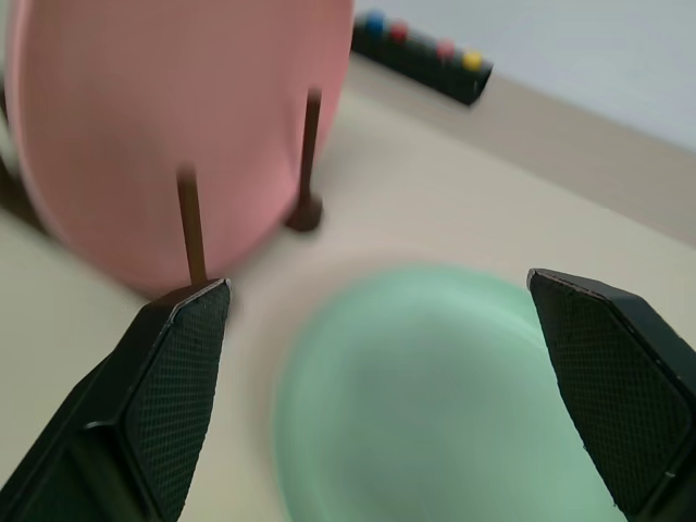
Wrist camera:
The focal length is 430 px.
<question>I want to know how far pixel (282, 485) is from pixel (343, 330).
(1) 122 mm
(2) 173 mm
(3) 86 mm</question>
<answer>(3) 86 mm</answer>
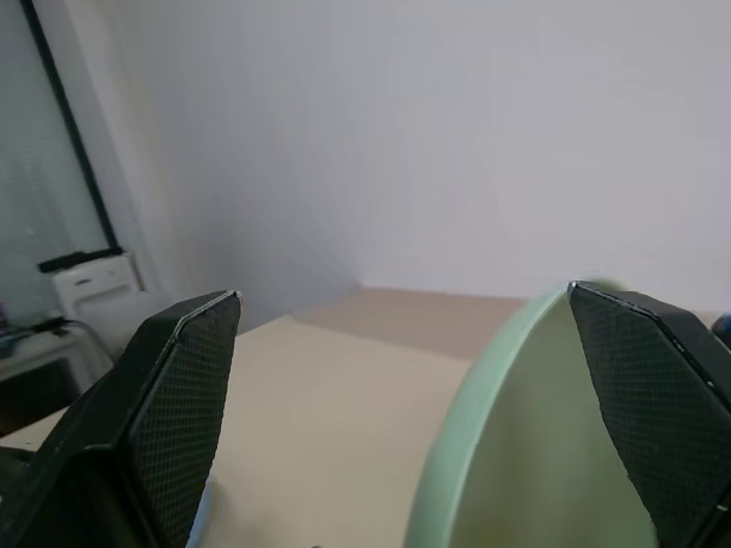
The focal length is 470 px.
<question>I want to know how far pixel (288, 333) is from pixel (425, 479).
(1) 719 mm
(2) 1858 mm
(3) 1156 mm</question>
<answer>(1) 719 mm</answer>
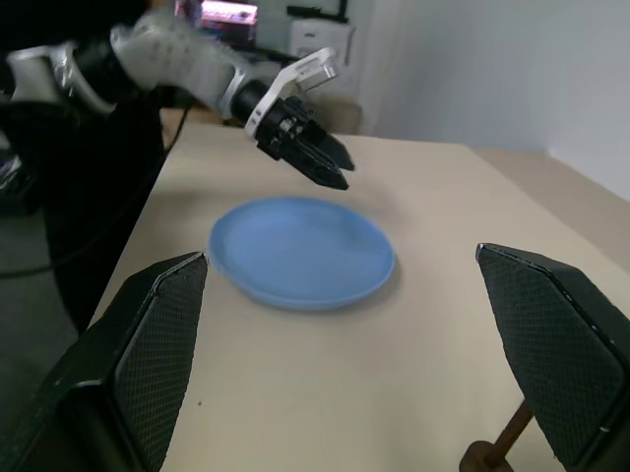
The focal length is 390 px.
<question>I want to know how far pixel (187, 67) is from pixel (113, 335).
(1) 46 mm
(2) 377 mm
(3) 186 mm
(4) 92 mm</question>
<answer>(2) 377 mm</answer>
